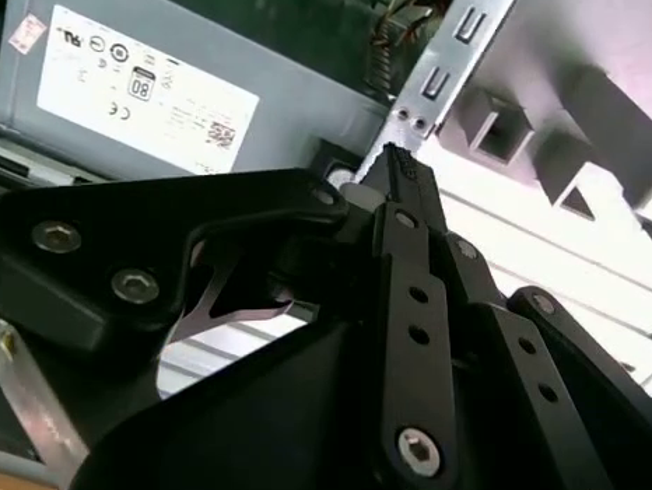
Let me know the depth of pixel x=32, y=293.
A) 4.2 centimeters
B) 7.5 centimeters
B
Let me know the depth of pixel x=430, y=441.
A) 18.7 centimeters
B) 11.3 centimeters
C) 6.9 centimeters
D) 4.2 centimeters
C
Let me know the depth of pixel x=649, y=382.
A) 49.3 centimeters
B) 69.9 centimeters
A
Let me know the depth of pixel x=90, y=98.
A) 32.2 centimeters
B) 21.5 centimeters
B
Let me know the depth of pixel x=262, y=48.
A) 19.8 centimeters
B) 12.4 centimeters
A
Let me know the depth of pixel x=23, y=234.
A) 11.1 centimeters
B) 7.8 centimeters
B
